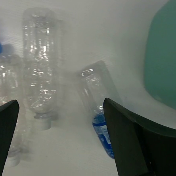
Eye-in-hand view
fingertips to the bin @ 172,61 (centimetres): 21
